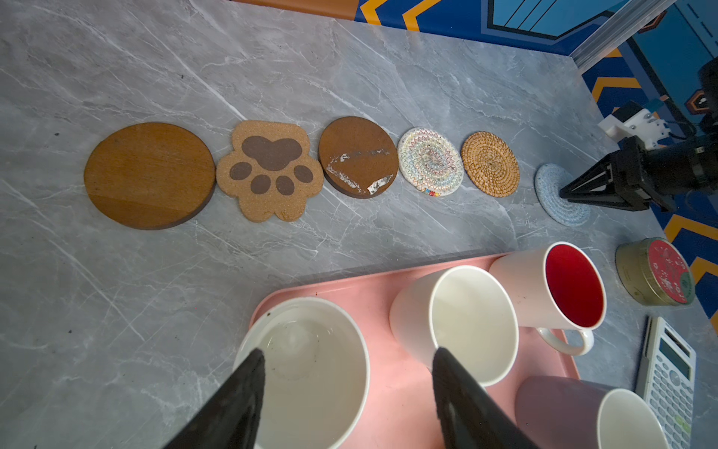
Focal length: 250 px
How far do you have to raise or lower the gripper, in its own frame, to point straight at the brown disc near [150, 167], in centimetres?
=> Up: 1.8cm
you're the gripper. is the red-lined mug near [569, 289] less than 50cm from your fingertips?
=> Yep
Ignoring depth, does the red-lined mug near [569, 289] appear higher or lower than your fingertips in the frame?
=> Higher
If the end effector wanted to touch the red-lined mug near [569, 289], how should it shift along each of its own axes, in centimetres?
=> Right: 26.1cm, down: 11.3cm and forward: 16.6cm
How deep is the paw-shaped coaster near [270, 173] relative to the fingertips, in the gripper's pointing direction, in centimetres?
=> 22.4cm
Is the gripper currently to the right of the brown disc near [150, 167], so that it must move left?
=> Yep
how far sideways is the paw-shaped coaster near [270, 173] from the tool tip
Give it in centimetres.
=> Left: 8.9cm
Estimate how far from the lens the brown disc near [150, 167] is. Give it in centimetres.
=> 25.5cm
